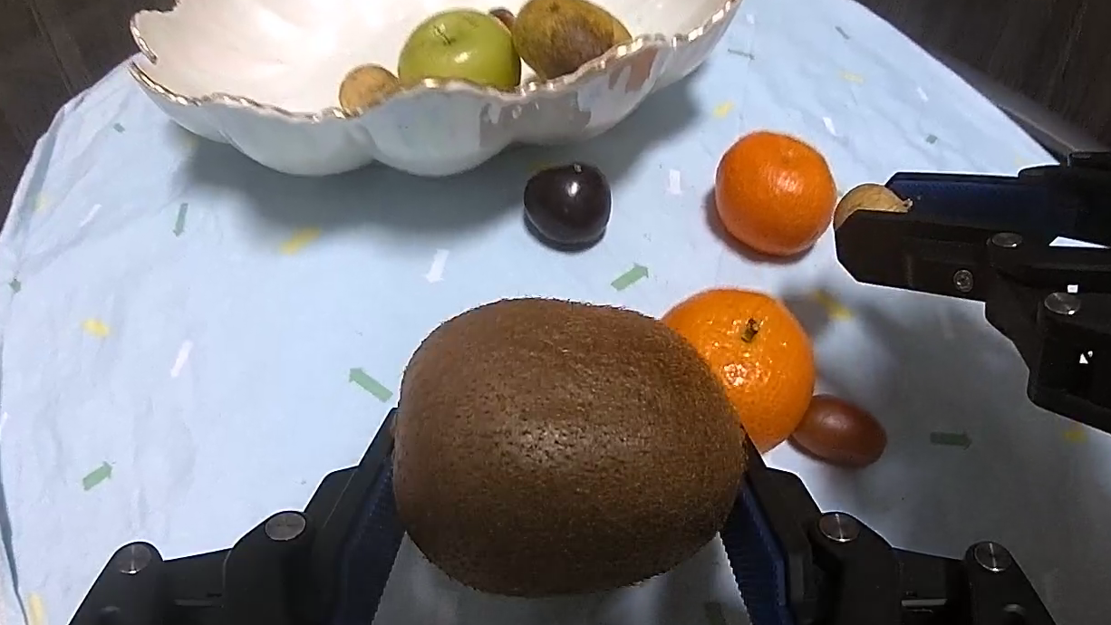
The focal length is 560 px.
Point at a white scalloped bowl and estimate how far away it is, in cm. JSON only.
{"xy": [257, 43], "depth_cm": 24.7}
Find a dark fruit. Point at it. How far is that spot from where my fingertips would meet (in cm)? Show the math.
Where the fingertips would meet: pixel (559, 422), depth ≈ 13.1 cm
Dark fruit: pixel (565, 202), depth ≈ 18.0 cm
Ahead = object depth - fingertip depth = 18.0 - 13.1 = 4.9 cm
Right of the fingertips ≈ 0.2 cm
Down from the fingertips ≈ -5.9 cm
Distance = √(ahead² + right² + down²) = √(4.9² + 0.2² + (-5.9)²) = 7.7 cm
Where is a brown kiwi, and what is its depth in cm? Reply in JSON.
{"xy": [569, 447], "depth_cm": 7.4}
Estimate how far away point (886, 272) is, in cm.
11.7
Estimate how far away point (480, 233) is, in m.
0.194
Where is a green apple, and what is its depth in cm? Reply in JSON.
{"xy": [464, 43], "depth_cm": 18.8}
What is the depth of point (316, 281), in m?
0.178
